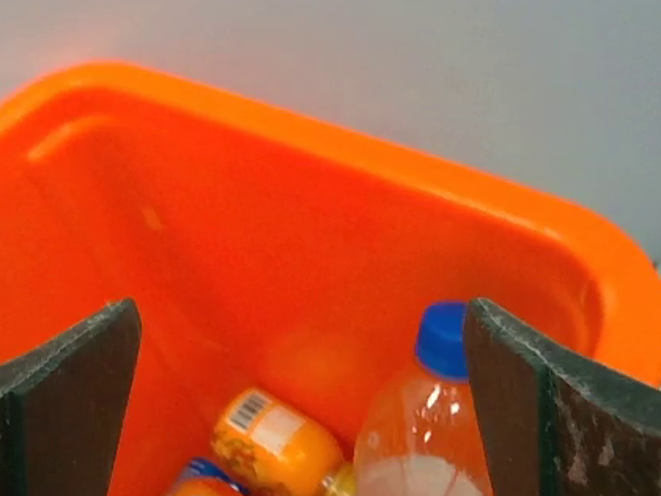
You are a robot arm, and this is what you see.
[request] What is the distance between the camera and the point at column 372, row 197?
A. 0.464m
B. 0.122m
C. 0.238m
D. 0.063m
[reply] C
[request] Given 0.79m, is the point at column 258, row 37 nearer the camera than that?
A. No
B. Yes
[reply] B
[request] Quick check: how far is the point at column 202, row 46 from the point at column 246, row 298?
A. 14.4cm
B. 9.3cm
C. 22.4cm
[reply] A
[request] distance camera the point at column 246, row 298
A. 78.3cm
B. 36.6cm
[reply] B
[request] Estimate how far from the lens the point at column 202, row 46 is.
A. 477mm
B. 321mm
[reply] B
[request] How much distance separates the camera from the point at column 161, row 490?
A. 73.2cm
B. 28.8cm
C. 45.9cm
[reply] C
